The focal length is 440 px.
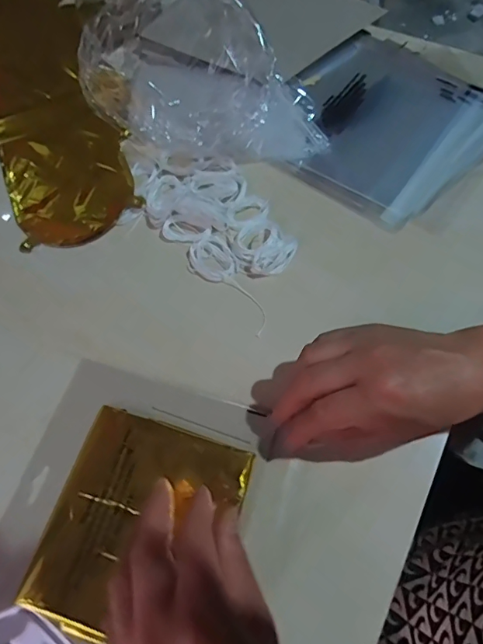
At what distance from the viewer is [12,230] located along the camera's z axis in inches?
16.78

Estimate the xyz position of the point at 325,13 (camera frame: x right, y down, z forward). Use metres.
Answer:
(0.110, -0.401, 0.563)

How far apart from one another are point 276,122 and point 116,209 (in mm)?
187

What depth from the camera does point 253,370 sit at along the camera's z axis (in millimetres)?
357

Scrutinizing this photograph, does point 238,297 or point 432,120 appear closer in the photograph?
point 238,297

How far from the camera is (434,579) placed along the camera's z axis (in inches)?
12.63

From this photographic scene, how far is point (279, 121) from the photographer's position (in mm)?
453

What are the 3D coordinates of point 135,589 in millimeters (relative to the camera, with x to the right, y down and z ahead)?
(-53, 133, 222)

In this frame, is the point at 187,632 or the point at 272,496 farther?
the point at 272,496

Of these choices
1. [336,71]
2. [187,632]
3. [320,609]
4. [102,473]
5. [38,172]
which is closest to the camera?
[187,632]

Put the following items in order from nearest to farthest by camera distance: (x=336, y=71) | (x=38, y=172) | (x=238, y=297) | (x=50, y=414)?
(x=50, y=414) → (x=238, y=297) → (x=38, y=172) → (x=336, y=71)

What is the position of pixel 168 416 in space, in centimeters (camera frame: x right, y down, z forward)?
(-5.5, 7.2, 33.9)

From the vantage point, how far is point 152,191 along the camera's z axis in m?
0.433

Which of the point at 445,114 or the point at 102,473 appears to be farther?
the point at 445,114

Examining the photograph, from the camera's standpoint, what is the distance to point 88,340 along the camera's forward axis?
373 millimetres

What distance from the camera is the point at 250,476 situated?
12.44 inches

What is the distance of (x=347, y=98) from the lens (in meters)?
0.486

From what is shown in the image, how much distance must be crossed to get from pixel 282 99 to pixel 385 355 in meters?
0.307

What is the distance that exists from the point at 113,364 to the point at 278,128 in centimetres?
29.0

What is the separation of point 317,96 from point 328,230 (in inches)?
7.61

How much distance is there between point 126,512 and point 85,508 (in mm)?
29

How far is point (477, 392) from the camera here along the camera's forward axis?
0.898ft

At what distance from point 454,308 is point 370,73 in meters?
0.306
